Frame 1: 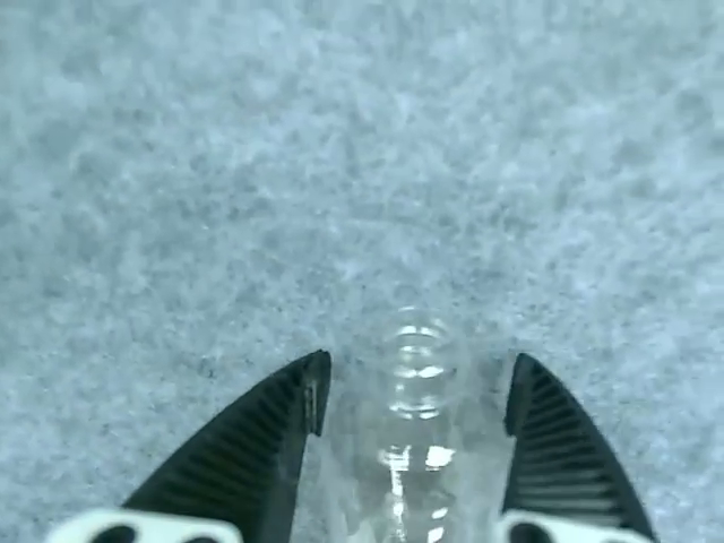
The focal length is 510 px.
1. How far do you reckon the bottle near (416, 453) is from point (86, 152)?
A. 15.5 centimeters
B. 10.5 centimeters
B
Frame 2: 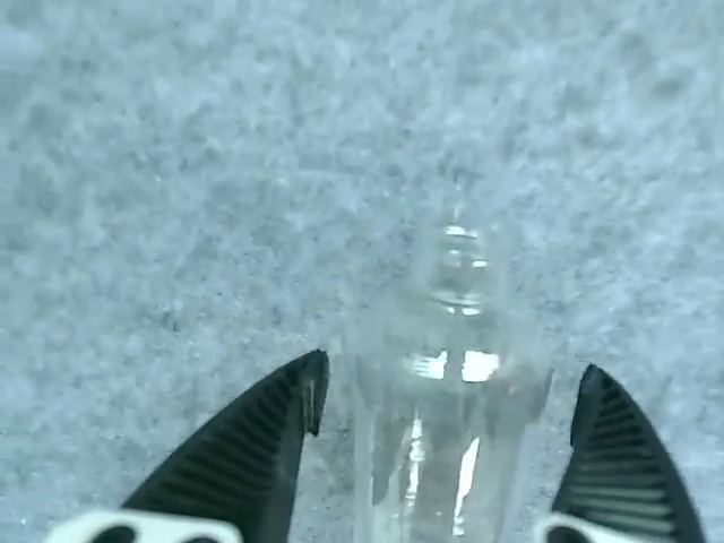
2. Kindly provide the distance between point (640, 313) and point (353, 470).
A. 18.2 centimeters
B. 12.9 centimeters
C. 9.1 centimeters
C
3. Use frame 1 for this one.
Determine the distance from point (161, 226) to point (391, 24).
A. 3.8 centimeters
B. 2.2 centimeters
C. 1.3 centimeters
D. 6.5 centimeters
D
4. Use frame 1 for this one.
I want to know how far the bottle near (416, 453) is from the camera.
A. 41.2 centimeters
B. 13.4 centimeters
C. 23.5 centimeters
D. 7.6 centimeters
B
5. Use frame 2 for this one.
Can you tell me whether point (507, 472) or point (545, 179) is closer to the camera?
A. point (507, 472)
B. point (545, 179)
B
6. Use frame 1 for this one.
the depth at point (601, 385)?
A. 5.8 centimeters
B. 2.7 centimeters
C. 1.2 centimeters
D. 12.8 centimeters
D
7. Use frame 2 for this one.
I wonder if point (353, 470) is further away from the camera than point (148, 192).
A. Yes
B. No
A
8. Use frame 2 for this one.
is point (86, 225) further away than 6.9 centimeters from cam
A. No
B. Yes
B
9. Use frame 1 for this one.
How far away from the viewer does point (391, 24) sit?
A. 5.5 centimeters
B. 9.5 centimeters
B
